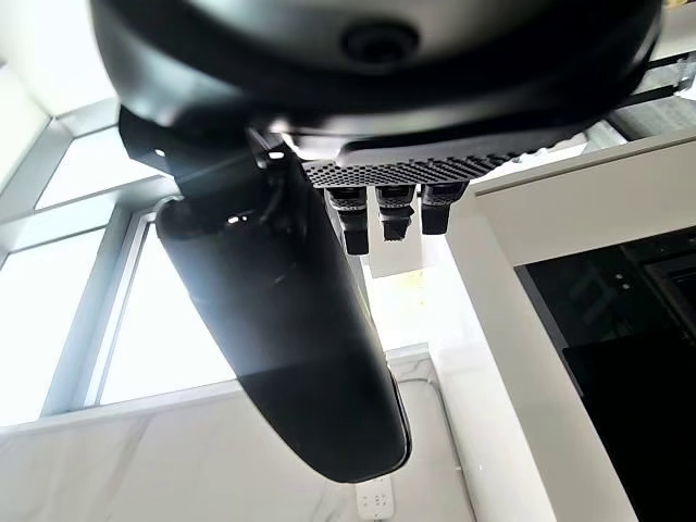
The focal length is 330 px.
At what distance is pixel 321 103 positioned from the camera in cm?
4.6

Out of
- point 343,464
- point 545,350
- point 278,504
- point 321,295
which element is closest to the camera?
point 321,295

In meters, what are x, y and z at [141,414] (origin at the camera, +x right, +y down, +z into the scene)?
(-0.519, 0.361, 0.835)

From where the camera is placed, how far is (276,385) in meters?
0.069

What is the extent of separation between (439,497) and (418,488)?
4.1cm

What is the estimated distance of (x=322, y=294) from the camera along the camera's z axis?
0.205 ft

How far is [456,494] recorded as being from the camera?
0.609 m

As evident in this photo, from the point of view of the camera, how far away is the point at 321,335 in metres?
0.065

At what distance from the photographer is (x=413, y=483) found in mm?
635

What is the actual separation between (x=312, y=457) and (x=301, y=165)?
0.223 feet

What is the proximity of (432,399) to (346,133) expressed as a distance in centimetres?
75.3

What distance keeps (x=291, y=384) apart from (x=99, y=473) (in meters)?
1.016

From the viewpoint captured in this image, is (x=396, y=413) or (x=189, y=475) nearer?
(x=396, y=413)

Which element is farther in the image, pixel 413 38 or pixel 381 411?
pixel 381 411

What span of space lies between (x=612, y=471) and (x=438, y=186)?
0.575 ft

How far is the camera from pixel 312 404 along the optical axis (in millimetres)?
72

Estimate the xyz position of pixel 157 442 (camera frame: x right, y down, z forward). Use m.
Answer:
(-0.451, 0.404, 0.784)

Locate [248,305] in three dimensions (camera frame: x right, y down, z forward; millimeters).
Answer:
(-18, 6, 61)

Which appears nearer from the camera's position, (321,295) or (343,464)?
(321,295)

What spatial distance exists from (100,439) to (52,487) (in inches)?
5.74

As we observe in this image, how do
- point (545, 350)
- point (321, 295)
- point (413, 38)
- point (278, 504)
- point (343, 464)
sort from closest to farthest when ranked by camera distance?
point (413, 38)
point (321, 295)
point (343, 464)
point (545, 350)
point (278, 504)

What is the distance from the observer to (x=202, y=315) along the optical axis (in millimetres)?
62

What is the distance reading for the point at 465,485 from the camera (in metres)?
0.605
